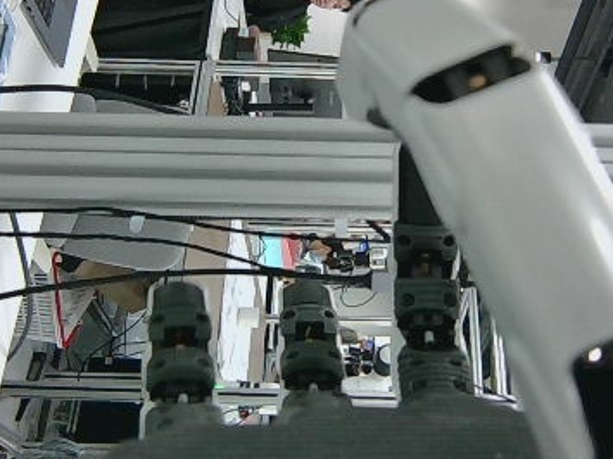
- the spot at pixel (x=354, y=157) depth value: 48.2 cm
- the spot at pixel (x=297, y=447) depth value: 9.2 cm
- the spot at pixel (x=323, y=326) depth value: 21.9 cm
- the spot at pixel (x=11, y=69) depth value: 109.3 cm
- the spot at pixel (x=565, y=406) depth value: 7.4 cm
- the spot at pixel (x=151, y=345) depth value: 20.9 cm
